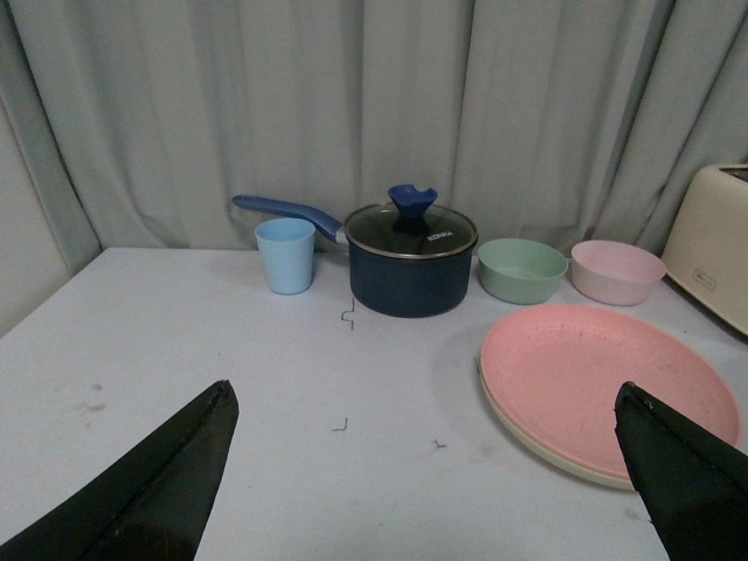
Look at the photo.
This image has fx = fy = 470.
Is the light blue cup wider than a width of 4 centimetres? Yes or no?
Yes.

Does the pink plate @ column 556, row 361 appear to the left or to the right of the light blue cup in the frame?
right

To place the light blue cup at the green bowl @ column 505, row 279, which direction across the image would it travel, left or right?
right

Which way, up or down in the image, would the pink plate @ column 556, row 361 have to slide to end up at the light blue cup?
up

